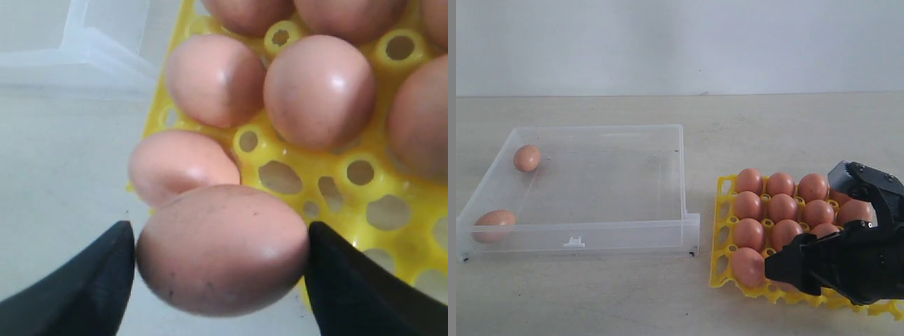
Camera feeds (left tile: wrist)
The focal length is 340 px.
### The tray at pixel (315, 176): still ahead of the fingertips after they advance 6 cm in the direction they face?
No.

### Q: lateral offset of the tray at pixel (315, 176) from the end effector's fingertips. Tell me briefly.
Close to 3.8 cm to the right.

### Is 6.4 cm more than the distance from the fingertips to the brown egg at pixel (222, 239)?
Yes.

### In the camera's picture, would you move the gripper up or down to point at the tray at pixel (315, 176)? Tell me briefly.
The gripper should go up.

